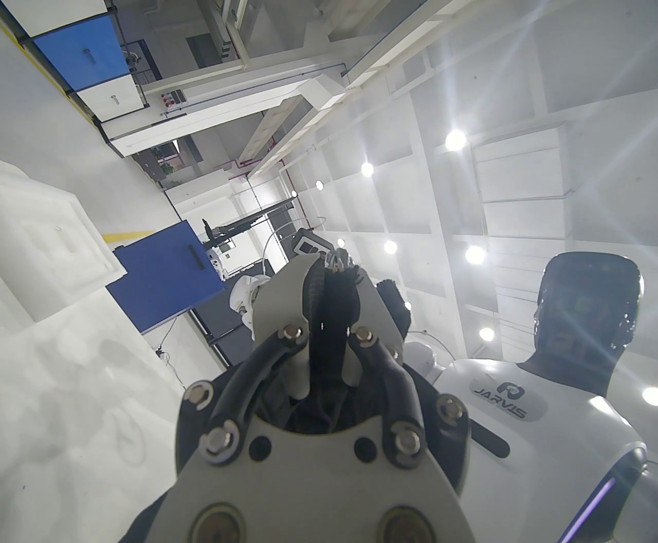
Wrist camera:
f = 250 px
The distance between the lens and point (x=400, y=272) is 5.0 m.
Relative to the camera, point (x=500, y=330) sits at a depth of 3.7 m.
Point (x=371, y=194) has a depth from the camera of 4.8 m.
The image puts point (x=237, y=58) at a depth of 4.2 m.
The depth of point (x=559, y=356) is 0.4 m.
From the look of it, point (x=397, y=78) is 3.4 m from the camera.
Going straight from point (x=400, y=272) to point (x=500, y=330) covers 2.0 m.
